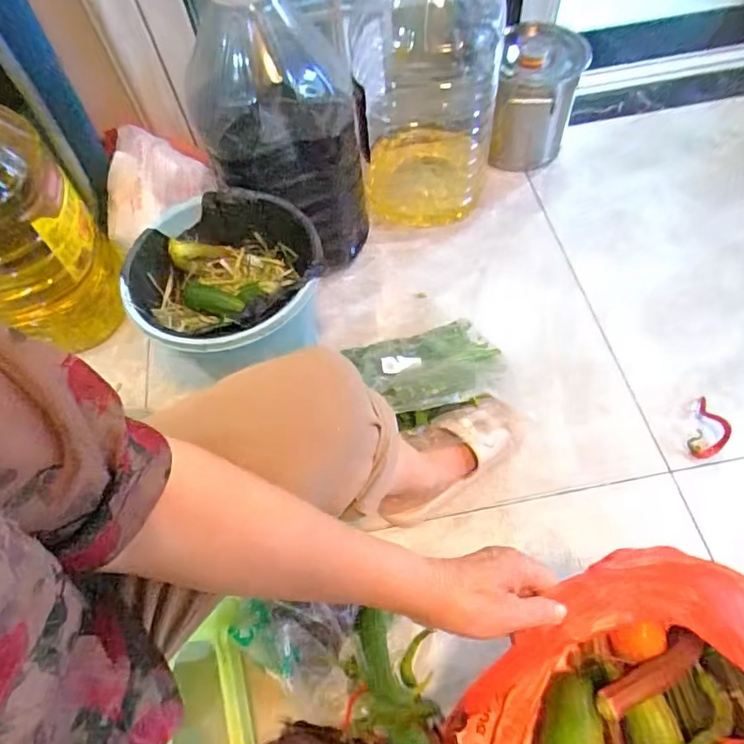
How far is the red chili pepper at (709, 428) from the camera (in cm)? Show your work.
Opposite edges: (704, 397), (704, 460)
True size: about 9.5 cm
Apparent size = 460 - 397 = 63 px
Focal length: about 530 px
Depth = focal length * true size / apparent size = 530 * 9.5 / 63 = 79.9 cm
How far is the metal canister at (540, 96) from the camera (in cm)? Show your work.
Opposite edges: (550, 22), (527, 171)
True size: about 30.0 cm
Apparent size = sqrt((550 - 527)^2 + (171 - 22)^2) = 151 px
Depth = focal length * true size / apparent size = 530 * 30.0 / 151 = 105.3 cm
